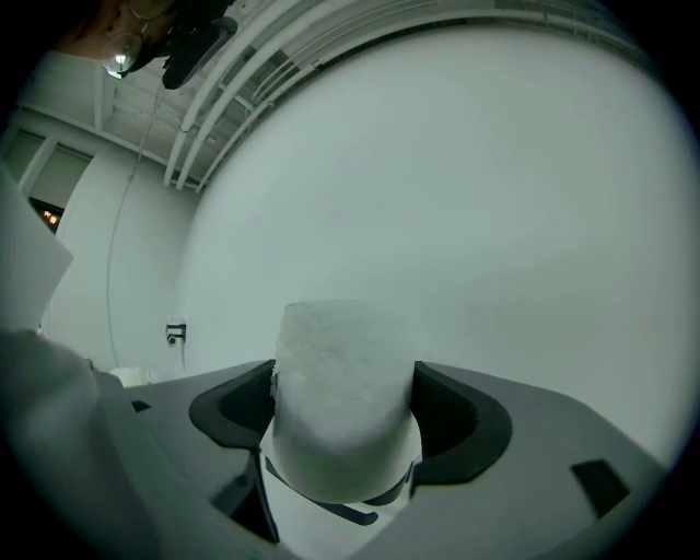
whats closer to the camera the new full white roll at (345, 394) or point (287, 132)
Use a full sentence.
Between the new full white roll at (345, 394) and point (287, 132), the one closer to the camera is the new full white roll at (345, 394).
whats closer to the camera point (479, 283) or point (293, 223)
Use a full sentence.
Between point (479, 283) and point (293, 223), the one closer to the camera is point (479, 283).
whats closer to the camera point (392, 138) or point (392, 283)
Use a full sentence.
Between point (392, 138) and point (392, 283), the one closer to the camera is point (392, 283).
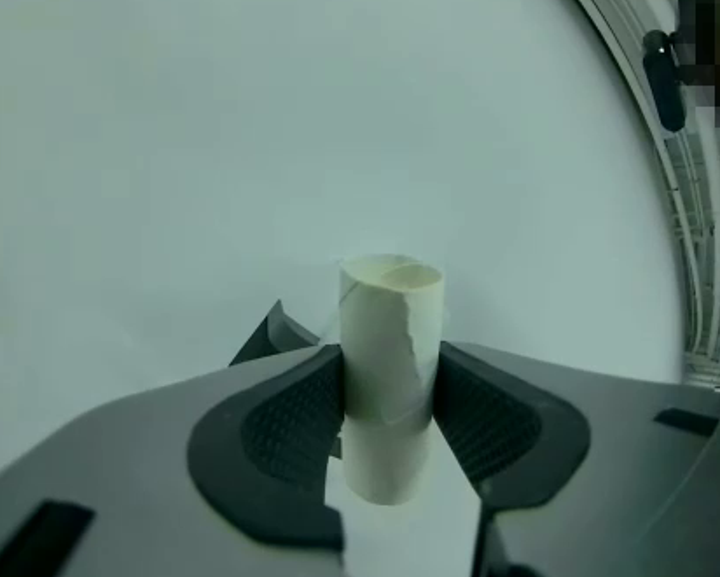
whats closer to the camera the empty cardboard tube at (385, 305) or point (339, 34)
Use a full sentence.
Between the empty cardboard tube at (385, 305) and point (339, 34), the one closer to the camera is the empty cardboard tube at (385, 305).
whats closer to the camera point (378, 303) or point (287, 116)
Use a full sentence.
Between point (378, 303) and point (287, 116), the one closer to the camera is point (378, 303).
whats closer to the camera point (222, 14) or point (624, 275)
Use a full sentence.
Between point (222, 14) and point (624, 275), the one closer to the camera is point (222, 14).
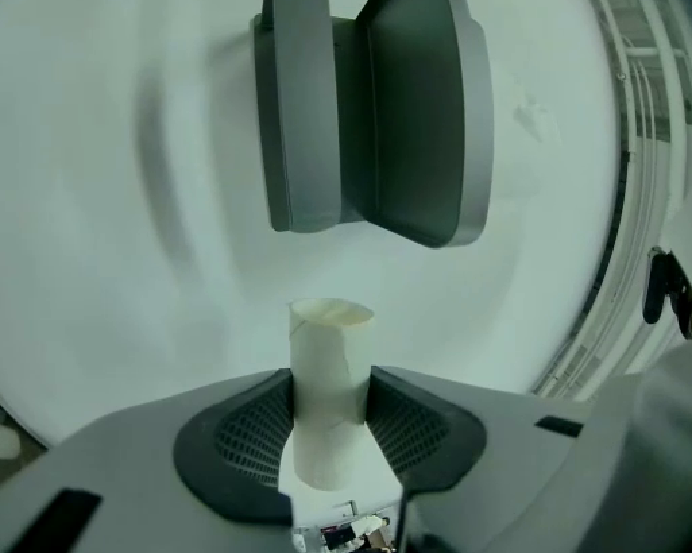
whats closer to the camera point (205, 285) or the empty tube at (327, 371)
Use a full sentence.
Between point (205, 285) and the empty tube at (327, 371), the one closer to the camera is the empty tube at (327, 371).
whats closer to the camera point (261, 439) or point (184, 207)
Use a full sentence.
Between point (261, 439) and point (184, 207), the one closer to the camera is point (261, 439).
